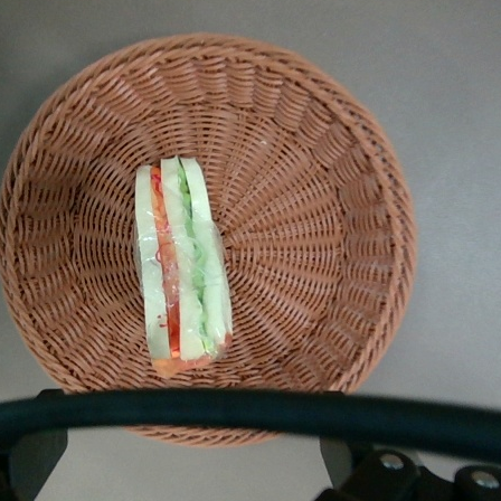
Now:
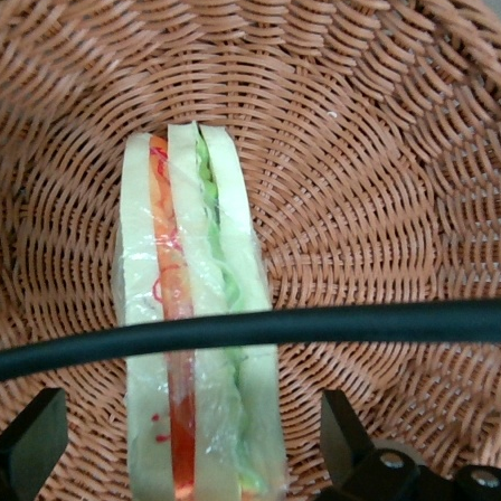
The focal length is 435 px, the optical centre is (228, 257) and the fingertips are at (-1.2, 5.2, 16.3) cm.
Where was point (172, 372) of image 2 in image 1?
[167, 292]
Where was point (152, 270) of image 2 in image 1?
[155, 245]
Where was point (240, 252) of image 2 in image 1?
[204, 232]
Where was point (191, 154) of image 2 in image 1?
[175, 177]
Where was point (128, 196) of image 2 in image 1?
[139, 205]
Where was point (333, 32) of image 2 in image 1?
[256, 95]
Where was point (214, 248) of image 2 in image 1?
[188, 231]
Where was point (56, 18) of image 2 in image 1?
[91, 105]
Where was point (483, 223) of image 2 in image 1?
[361, 204]
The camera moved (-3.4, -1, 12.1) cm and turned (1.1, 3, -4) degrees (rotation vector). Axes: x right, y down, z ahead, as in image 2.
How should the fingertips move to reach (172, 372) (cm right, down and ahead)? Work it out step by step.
Same point in image 1: (167, 292)
Lens distortion: small
Without the rotation = (167, 292) rotated by (-1.1, -3, 4) degrees = (141, 296)
Disparity in y = 296 - 372 = -76 px
Pixels from centre = 296 - 257 = 39 px
Depth = (focal length × move down - pixels from centre × move ahead) / disparity = (435 × (-1) - 39 × 12.1) / (-76) = (-435 - 471.9) / (-76) = -906.9 / (-76) = 11.9 cm
Right of the camera = (x - centre x) × depth / focal length = (172 - 228) × 11.9 / 435 = -1.5 cm
Down from the camera = (y - centre y) × depth / focal length = (372 - 257) × 11.9 / 435 = 3.1 cm
From the fingertips = (right, down, depth) - fingertips = (-1.5, 3.1, 11.9) - (-1.2, 5.2, 16.3) = (-0.3, -2.1, -4.4) cm
Between the fingers? no
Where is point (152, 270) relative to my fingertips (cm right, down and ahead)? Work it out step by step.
Same point in image 1: (155, 245)
Lens distortion: small, but the parallax is too slight for a reliable depth
Depth ≈ 15.1 cm
Right of the camera = (x - centre x) × depth / focal length = (152 - 228) × 15.1 / 435 = -2.6 cm
Down from the camera = (y - centre y) × depth / focal length = (270 - 257) × 15.1 / 435 = 0.5 cm
From the fingertips = (right, down, depth) - fingertips = (-2.6, 0.5, 15.1) - (-1.2, 5.2, 16.3) = (-1.4, -4.7, -1.2) cm
Between the fingers? no
